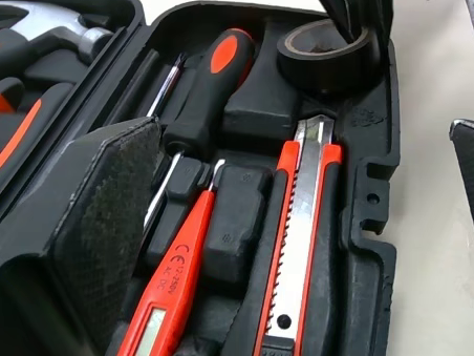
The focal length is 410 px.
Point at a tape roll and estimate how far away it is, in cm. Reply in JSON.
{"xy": [319, 74], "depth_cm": 21.3}
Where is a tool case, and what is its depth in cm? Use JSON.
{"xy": [385, 220], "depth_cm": 16.4}
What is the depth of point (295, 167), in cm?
19.4
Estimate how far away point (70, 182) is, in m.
0.064
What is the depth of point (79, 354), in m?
0.065
